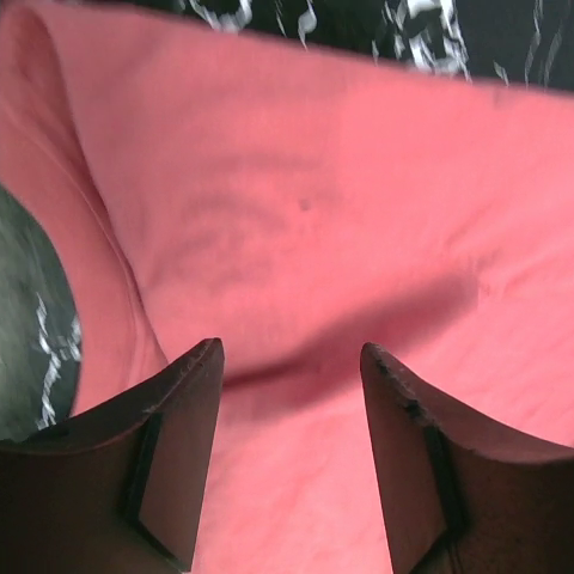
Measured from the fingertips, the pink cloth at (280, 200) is 90 millimetres away.
